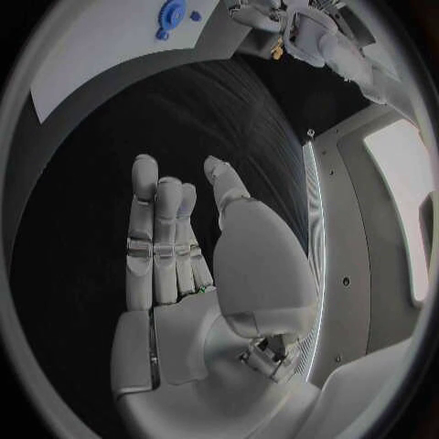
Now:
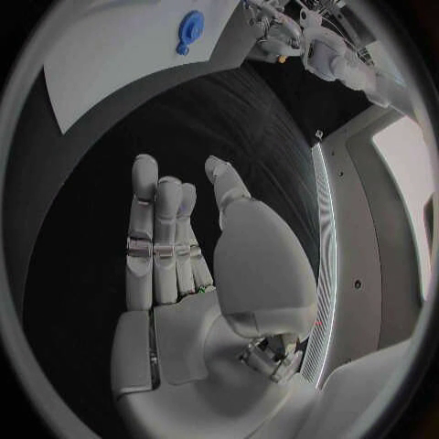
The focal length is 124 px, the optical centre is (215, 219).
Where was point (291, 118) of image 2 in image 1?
[283, 115]
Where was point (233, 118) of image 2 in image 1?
[223, 111]
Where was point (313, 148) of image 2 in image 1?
[304, 146]
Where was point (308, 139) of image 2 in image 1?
[299, 137]
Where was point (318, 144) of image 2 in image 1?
[310, 143]
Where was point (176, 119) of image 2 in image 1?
[162, 110]
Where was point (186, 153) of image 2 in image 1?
[171, 145]
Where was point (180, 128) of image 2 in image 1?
[167, 119]
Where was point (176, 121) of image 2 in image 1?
[162, 112]
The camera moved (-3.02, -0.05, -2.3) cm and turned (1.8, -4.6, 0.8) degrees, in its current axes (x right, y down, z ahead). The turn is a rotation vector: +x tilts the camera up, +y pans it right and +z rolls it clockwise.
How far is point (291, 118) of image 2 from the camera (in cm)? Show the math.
Match in image 1: (283, 115)
Lens distortion: too large to triangulate
Estimated depth ≈ 195.3 cm
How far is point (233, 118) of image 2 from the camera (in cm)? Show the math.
Match in image 1: (223, 111)
Lens distortion: too large to triangulate
Estimated depth ≈ 100.8 cm
